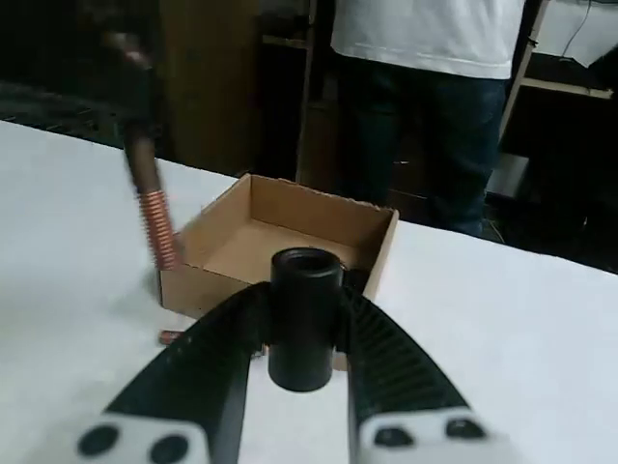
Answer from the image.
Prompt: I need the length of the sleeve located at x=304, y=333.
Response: 0.046 metres

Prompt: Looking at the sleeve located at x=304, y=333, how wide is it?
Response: 0.021 metres

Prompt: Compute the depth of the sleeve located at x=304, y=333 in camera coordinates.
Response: 0.130 metres

